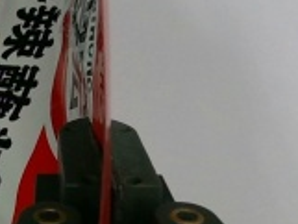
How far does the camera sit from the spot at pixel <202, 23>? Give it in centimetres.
31.4 cm
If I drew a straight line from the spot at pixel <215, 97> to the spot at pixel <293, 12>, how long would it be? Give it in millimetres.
102 mm
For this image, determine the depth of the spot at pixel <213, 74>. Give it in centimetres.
30.2 cm
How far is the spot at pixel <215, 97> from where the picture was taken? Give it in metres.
0.296 m
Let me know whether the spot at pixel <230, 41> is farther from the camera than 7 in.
yes
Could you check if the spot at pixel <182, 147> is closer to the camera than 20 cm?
no
